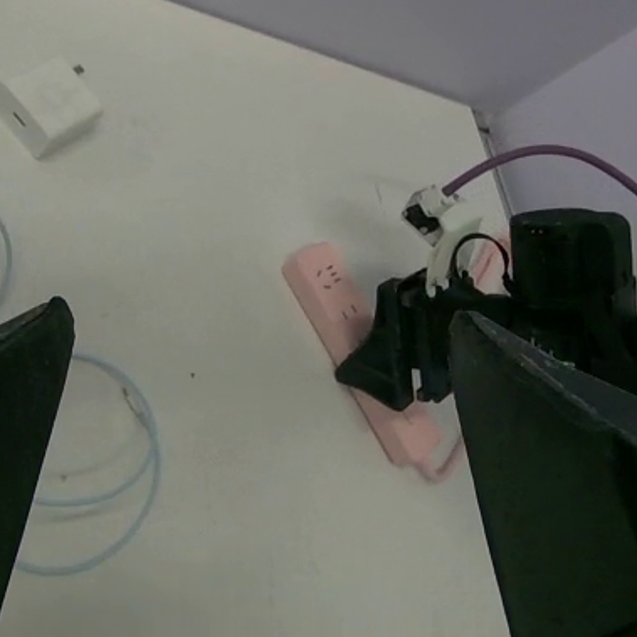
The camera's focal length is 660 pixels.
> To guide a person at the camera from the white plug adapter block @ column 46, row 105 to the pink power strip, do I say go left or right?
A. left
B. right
B
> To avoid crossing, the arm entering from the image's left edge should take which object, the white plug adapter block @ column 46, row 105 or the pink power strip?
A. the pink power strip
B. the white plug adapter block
B
